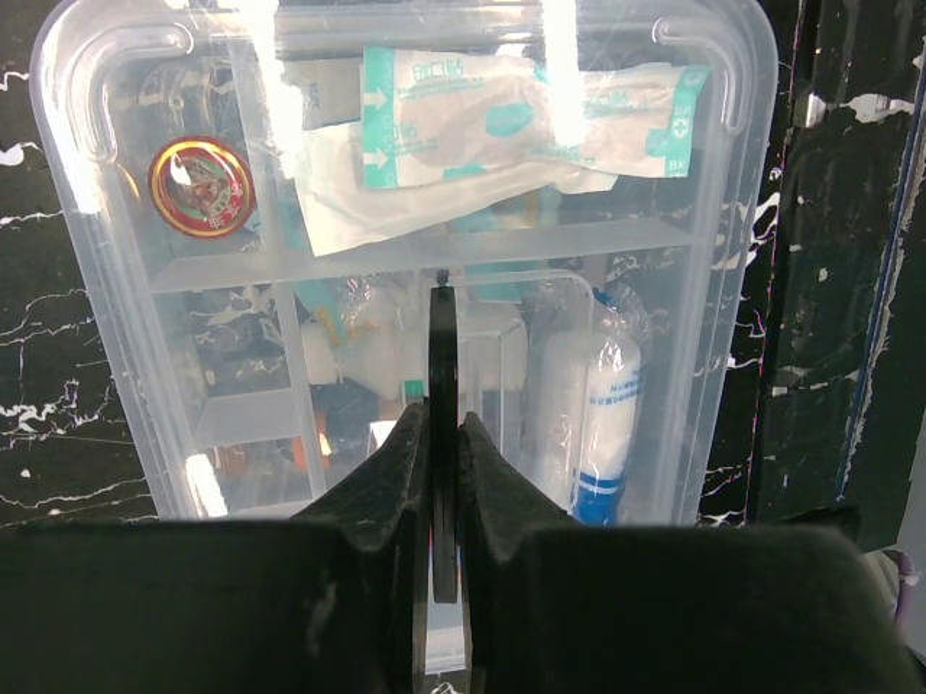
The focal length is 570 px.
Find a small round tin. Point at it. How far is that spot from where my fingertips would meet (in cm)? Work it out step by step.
Where the fingertips would meet: at (445, 422), depth ≈ 14.9 cm
Small round tin: at (200, 181), depth ≈ 13.6 cm
Ahead = object depth - fingertip depth = 13.6 - 14.9 = -1.3 cm
Right of the fingertips ≈ -5.9 cm
Down from the fingertips ≈ -6.0 cm
Total distance = sqrt(ahead^2 + right^2 + down^2) = sqrt((-1.3)^2 + (-5.9)^2 + (-6.0)^2) = 8.5 cm
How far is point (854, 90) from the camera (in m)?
0.284
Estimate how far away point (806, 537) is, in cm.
3.5
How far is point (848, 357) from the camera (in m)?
0.355
